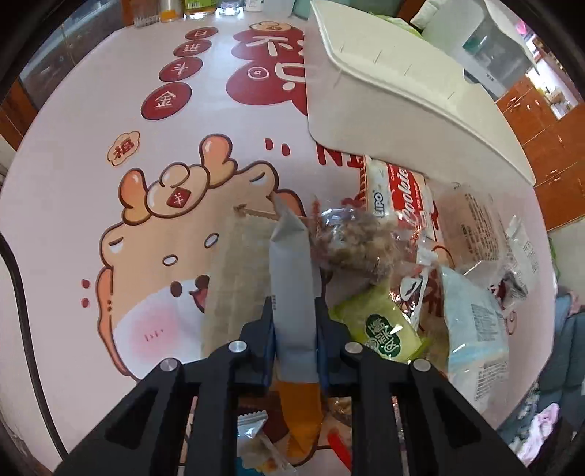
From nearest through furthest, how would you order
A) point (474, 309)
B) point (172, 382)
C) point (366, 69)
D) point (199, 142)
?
point (172, 382) < point (474, 309) < point (199, 142) < point (366, 69)

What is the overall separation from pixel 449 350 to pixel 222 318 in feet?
0.470

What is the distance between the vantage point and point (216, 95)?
173mm

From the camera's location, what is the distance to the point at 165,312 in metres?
0.124

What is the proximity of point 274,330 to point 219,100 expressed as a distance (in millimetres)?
203

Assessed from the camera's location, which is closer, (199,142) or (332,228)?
(332,228)

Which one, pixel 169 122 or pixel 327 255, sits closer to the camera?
pixel 327 255

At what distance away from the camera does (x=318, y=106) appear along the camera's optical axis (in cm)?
14.2

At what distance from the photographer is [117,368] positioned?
4.12 inches

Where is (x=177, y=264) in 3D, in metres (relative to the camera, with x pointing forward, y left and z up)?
(0.133, 0.074, -0.010)

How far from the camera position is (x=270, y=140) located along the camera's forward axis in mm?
170

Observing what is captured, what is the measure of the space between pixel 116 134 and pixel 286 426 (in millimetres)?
282

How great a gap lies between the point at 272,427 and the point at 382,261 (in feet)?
0.439

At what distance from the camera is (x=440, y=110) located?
106 millimetres

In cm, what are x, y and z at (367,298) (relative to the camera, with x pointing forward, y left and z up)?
(13.3, -4.8, -3.1)

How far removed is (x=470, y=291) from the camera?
0.413 feet

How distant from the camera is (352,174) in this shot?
17.7 cm

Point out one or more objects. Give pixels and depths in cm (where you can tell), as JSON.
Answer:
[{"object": "round pink cartoon-print worktop", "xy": [91, 154]}, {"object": "slim grey-and-orange foil sachet", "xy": [293, 286], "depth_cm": 9.7}, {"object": "white rectangular plastic bin", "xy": [384, 103], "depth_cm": 11.2}]
